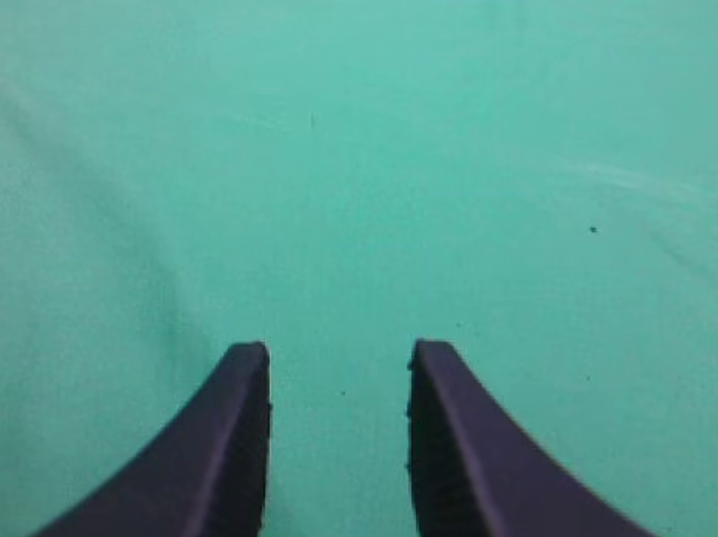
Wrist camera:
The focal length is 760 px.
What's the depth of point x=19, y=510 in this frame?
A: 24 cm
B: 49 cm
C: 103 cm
A
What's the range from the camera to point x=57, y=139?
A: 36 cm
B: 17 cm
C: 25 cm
A
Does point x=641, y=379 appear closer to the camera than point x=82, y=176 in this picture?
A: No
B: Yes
B
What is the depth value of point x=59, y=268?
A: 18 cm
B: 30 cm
B
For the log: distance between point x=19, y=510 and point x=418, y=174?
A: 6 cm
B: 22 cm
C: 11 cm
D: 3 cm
B
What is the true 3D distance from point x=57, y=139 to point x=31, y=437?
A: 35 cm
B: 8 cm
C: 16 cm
C
